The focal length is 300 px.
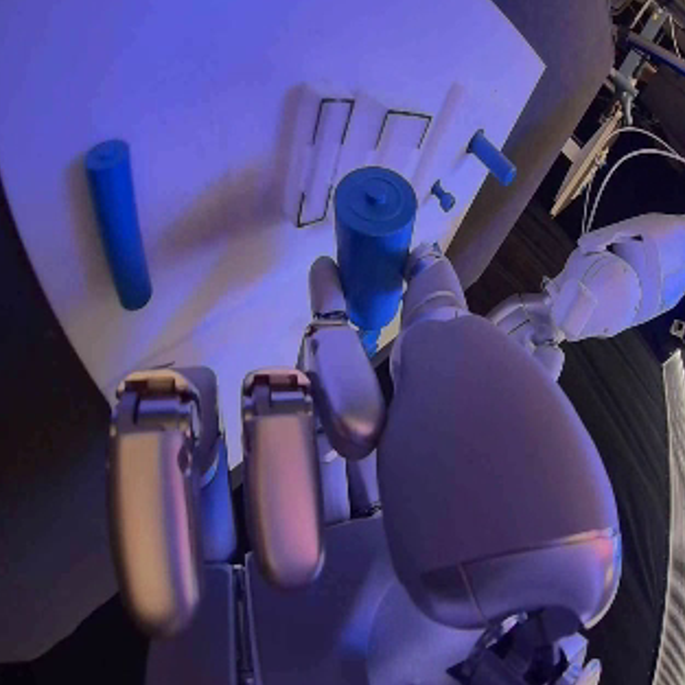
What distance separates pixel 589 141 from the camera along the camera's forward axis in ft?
3.160

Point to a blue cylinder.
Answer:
(373, 237)

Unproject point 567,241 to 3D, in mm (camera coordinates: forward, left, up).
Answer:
(1675, -1615, 604)

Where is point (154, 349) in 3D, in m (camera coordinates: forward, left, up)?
(0.145, 0.103, -0.003)

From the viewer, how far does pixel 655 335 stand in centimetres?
174.6

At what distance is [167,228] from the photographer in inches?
4.35

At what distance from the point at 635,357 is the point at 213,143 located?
8.929 feet

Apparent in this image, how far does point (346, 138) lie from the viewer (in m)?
0.136

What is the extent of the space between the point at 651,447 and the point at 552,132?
201.0 centimetres

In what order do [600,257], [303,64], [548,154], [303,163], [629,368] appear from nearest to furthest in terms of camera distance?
[303,64] < [303,163] < [600,257] < [548,154] < [629,368]

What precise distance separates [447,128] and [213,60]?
169 millimetres

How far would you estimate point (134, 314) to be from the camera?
0.402ft

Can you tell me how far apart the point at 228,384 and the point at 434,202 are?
0.710ft

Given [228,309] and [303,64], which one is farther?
[228,309]

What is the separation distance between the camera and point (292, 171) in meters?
0.136

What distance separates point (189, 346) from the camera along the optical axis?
6.51 inches

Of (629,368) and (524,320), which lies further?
(629,368)

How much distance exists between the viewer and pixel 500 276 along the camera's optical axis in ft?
4.121

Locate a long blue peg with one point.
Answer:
(112, 222)
